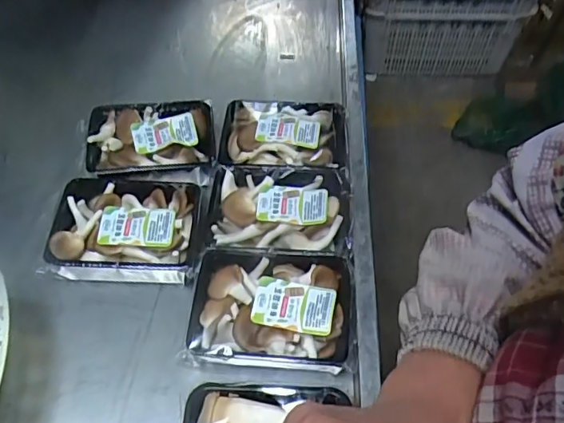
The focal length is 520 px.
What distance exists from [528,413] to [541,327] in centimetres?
4.9

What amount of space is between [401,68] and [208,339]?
1.765m

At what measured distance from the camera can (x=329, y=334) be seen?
1.695 ft

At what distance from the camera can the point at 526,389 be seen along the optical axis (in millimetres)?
247

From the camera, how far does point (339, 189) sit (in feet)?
2.031

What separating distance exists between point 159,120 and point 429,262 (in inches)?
18.23

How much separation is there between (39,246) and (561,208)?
0.582m

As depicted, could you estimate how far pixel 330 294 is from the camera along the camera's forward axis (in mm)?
530

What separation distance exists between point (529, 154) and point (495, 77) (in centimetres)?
189.3

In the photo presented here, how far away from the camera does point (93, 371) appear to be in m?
0.549

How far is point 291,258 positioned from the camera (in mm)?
573

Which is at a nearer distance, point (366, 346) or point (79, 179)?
point (366, 346)

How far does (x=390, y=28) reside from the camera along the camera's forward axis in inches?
76.97

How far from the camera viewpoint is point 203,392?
0.488 meters

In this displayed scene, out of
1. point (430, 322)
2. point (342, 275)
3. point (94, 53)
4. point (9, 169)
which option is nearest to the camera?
point (430, 322)

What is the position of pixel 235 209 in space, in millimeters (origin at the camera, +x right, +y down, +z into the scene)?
(-55, -2, 607)

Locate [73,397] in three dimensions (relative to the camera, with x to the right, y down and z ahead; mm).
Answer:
(-211, 189, 528)

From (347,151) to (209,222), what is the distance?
0.704ft

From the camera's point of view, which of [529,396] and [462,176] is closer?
[529,396]

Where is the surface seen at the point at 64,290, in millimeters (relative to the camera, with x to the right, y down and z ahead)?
(-253, 92, 603)

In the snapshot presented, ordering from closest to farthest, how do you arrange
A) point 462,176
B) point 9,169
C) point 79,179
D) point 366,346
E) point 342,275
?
point 366,346
point 342,275
point 79,179
point 9,169
point 462,176

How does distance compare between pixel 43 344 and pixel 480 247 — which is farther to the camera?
pixel 43 344

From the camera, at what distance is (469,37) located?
187.8 centimetres
